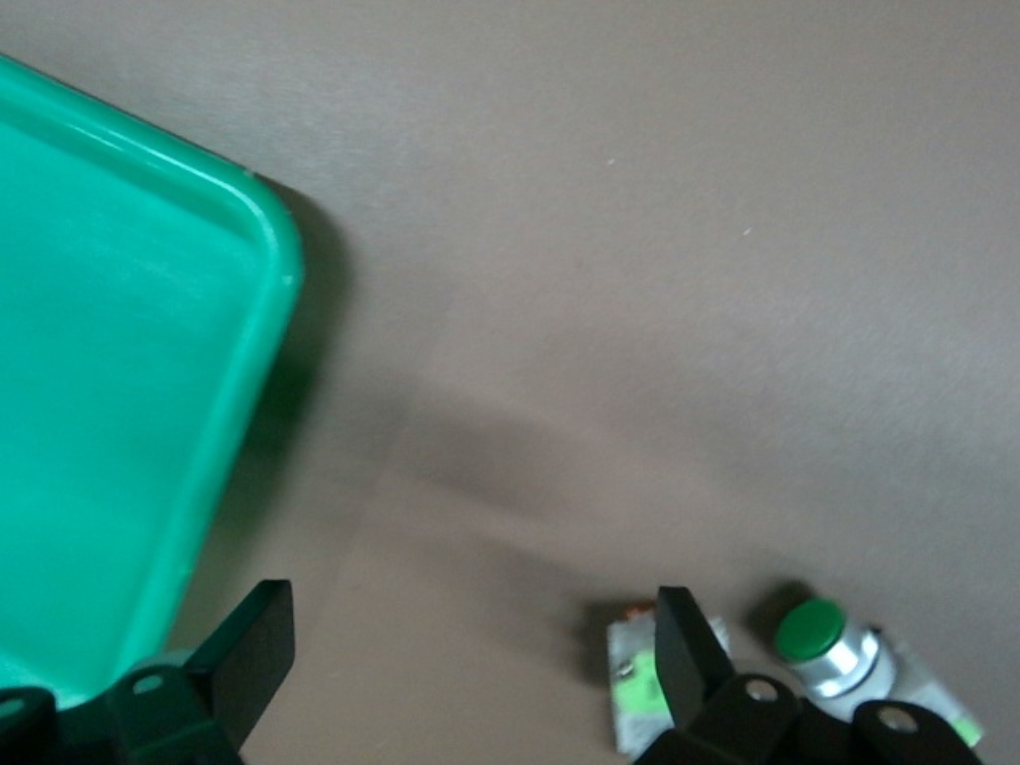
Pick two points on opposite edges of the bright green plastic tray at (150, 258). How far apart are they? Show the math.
Real size ≈ 17.2 cm
Edge pixels: (150, 126), (150, 654)
Size in pixels = 654 - 126 = 528 px
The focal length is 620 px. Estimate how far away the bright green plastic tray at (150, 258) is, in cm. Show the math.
Depth = focal length × real size / size in pixels = 620 × 17.2 / 528 = 20.2 cm
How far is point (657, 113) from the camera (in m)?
0.188
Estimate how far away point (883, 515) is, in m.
0.204
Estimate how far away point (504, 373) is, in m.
0.206
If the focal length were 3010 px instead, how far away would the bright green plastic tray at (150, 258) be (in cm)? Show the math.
Depth = focal length × real size / size in pixels = 3010 × 17.2 / 528 = 98.1 cm
